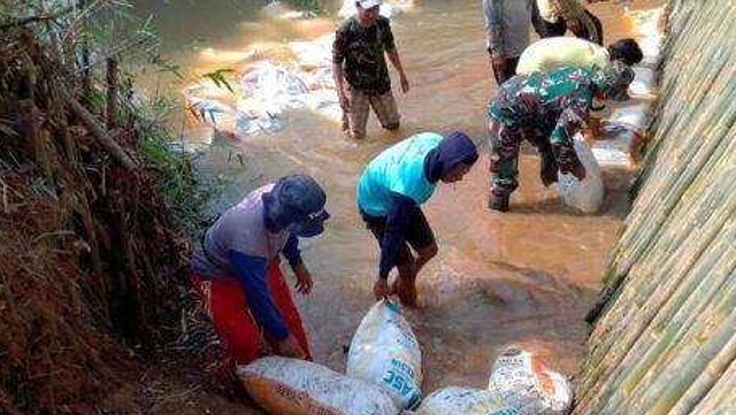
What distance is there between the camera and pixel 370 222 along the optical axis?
4828 mm

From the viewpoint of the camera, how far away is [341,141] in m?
6.89

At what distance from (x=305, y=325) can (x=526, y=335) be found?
1206 mm

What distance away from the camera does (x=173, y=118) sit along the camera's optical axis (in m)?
7.05

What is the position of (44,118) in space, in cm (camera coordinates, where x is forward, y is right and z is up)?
(360, -129, 35)

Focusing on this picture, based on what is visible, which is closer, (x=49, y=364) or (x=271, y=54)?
(x=49, y=364)

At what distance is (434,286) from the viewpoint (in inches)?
206

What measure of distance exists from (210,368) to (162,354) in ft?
0.87

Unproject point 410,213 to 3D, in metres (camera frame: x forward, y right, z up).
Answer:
(4.47, 0.21, -0.03)

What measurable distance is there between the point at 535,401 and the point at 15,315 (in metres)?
2.13

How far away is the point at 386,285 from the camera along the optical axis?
4690mm

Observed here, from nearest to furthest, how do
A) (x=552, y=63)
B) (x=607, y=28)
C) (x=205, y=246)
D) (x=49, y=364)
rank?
(x=49, y=364) → (x=205, y=246) → (x=552, y=63) → (x=607, y=28)

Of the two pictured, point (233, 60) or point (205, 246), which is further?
point (233, 60)

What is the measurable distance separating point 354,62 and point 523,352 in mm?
2883

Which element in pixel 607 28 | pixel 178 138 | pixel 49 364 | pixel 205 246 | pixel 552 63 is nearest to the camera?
pixel 49 364

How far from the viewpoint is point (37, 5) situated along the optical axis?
3871 mm

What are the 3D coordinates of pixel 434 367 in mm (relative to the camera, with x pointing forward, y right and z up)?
(4605, 338, -804)

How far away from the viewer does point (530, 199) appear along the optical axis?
5.90 meters

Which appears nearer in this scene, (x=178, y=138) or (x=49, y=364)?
(x=49, y=364)

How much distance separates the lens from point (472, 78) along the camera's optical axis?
772cm

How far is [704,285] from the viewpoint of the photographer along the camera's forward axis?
292 centimetres

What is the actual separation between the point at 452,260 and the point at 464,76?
2.79 meters

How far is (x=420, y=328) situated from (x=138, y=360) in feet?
5.02
